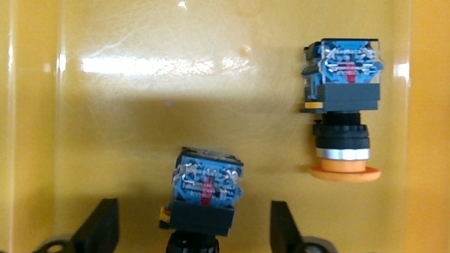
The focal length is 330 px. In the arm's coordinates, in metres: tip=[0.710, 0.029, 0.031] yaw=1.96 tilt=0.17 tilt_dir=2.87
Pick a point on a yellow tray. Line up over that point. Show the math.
Yellow tray: at (153, 18)
Where the gripper would land: (196, 213)
Gap right in the picture ≈ -0.023 m
Gap up in the picture ≈ 0.105 m
Picture right, in the arm's axes = (cos(yaw), sin(yaw)) = (cos(1.96), sin(1.96)) = (-0.379, 0.925)
Picture up, in the arm's axes = (-sin(yaw), cos(yaw)) = (-0.925, -0.379)
Move = gap right × picture right + gap up × picture up = -0.023 × (-0.379, 0.925) + 0.105 × (-0.925, -0.379) = (-0.088, -0.061) m
Goal = tip + move = (0.710, 0.029) + (-0.088, -0.061) = (0.622, -0.032) m
Length of the move = √((-0.088)² + (-0.061)²) = 0.107 m
Lined up already (within 0.02 m)? 0.107 ≥ 0.02, so no
